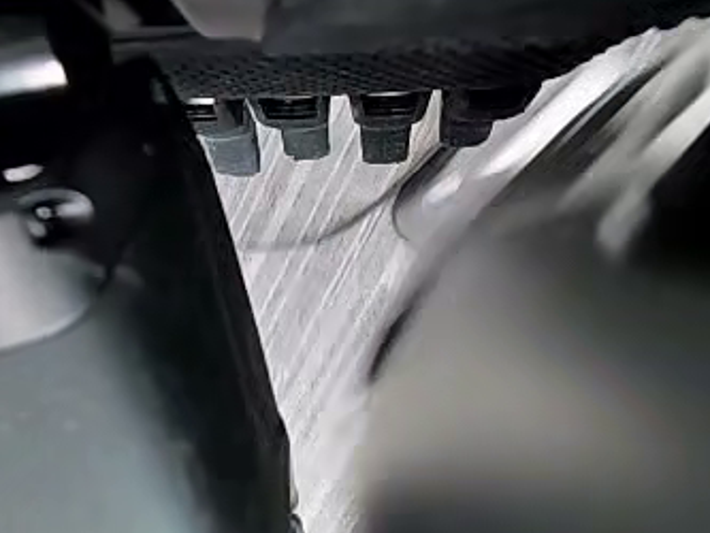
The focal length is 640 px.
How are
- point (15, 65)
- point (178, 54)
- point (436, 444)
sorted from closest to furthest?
1. point (15, 65)
2. point (178, 54)
3. point (436, 444)

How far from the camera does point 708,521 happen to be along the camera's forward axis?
0.064 m

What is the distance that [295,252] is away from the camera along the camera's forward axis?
0.633m

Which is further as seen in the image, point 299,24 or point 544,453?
point 544,453

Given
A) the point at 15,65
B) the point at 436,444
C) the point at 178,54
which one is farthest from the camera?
the point at 436,444

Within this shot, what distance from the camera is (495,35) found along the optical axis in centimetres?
6.1

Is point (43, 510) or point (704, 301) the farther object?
point (704, 301)

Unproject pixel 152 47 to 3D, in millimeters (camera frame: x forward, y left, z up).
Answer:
(69, 22, 23)

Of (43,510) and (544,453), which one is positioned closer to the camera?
(43,510)

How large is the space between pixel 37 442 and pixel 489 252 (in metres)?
0.101

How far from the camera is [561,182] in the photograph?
0.516 feet

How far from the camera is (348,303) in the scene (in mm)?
637

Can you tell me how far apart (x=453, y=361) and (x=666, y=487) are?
42 mm

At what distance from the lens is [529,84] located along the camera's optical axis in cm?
10.0

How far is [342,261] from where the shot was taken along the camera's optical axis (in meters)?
0.629

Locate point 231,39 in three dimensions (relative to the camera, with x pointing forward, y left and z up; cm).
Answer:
(6.8, 1.3, 2.4)

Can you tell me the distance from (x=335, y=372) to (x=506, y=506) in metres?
0.579

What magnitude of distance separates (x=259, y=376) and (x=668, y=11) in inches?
2.06

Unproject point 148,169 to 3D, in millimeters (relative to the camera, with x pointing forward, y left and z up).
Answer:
(53, 17, 8)

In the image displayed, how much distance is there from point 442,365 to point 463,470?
2.4 centimetres

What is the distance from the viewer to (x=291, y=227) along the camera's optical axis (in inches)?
24.71

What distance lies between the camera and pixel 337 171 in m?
0.607

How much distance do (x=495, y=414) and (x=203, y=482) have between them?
47 mm
